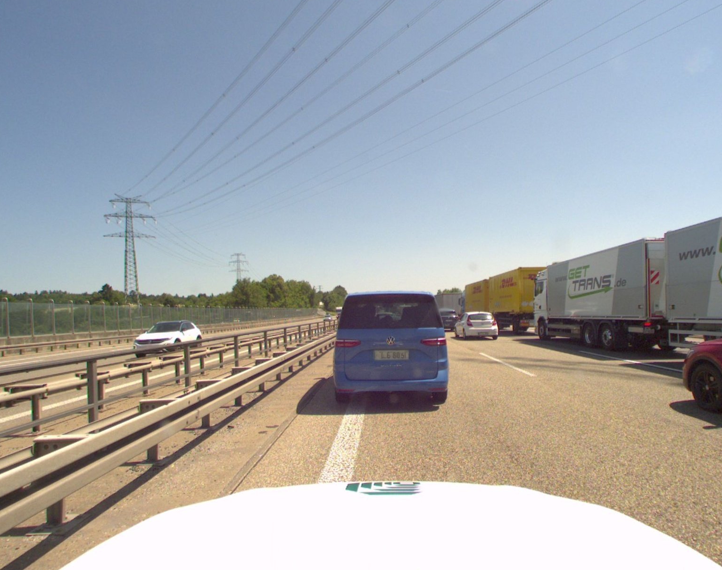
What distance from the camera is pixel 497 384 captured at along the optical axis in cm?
911

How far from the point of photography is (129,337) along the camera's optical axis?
41.0m

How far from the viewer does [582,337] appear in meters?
18.2

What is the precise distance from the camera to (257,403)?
24.2 ft

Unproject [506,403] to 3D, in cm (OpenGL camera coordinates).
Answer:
(240, -192, -729)

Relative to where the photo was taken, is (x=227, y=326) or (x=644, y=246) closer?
(x=644, y=246)

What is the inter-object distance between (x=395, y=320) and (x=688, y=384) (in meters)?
4.64

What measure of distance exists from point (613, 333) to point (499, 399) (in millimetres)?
10404

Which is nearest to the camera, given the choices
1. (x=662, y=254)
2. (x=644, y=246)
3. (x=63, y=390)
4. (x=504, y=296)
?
(x=63, y=390)

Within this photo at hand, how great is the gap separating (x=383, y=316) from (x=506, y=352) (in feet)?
34.7

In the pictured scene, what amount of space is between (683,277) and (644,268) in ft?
3.98

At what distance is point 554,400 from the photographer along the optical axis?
7.42m

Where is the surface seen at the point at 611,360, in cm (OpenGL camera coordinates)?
(734, -218, -1299)

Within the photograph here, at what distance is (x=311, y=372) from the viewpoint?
36.2 ft

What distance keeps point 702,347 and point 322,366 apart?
28.0 ft

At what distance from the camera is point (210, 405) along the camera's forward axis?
505cm

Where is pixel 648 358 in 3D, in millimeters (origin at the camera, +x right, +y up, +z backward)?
(8682, -2197, -13381)

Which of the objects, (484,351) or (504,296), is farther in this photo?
(504,296)

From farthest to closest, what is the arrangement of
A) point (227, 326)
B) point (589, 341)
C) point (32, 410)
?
point (227, 326) > point (589, 341) > point (32, 410)

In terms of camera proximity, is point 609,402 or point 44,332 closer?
point 609,402

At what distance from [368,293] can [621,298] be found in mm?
11571

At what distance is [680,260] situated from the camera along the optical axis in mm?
11997

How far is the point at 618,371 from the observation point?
1068 centimetres
